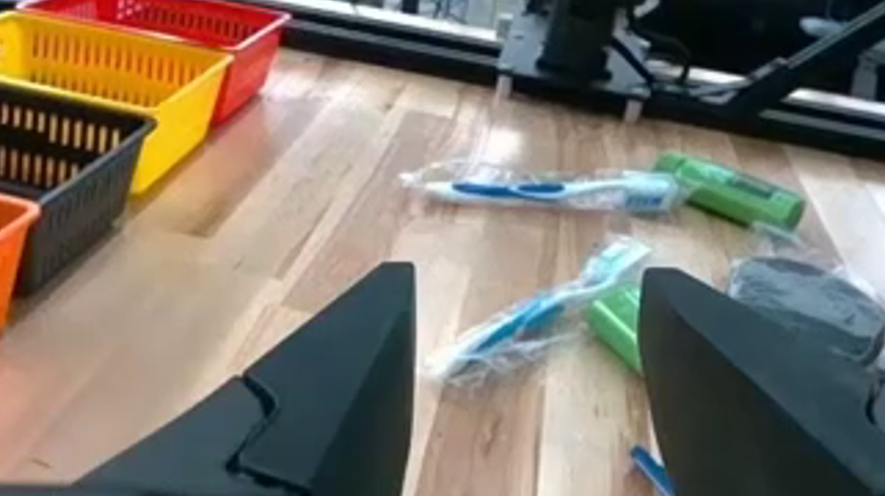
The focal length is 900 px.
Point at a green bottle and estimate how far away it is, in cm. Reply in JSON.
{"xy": [731, 194], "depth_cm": 56.8}
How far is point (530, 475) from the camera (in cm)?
33.8
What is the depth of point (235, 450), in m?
0.06
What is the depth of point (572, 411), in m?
0.38
